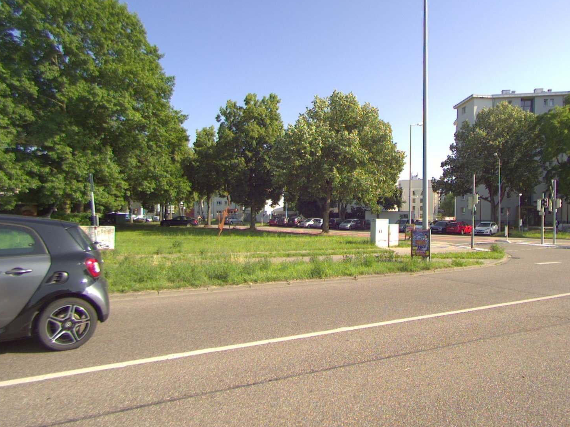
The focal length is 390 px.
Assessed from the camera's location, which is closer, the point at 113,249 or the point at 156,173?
the point at 113,249

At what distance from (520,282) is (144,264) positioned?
8485 mm

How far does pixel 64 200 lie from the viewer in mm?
35470

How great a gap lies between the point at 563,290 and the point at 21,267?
9.64 meters

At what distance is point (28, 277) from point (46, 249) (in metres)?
0.36

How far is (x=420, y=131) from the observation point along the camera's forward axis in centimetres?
1296

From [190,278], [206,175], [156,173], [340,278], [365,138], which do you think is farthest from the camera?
[206,175]

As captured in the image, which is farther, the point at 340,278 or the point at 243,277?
the point at 340,278

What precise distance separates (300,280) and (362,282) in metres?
1.52

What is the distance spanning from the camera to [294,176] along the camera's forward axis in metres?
31.8

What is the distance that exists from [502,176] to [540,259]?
40.0m

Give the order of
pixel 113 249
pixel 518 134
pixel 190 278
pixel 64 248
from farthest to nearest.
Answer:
pixel 518 134 → pixel 190 278 → pixel 113 249 → pixel 64 248

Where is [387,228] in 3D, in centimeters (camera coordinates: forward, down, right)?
(2319, 85, 631)

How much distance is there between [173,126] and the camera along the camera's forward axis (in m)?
40.8

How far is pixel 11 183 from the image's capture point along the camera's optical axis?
2985cm

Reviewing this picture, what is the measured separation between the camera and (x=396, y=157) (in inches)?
1238

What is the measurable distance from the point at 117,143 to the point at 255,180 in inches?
521

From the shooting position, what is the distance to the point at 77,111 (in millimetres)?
31439

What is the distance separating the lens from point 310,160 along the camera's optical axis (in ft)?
100

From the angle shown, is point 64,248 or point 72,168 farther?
point 72,168

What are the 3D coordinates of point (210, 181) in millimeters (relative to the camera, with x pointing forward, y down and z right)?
(47343, -3764, -8885)

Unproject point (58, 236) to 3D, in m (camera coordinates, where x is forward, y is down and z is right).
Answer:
(4.72, 0.26, -2.65)

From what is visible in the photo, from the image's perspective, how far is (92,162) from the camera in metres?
30.7
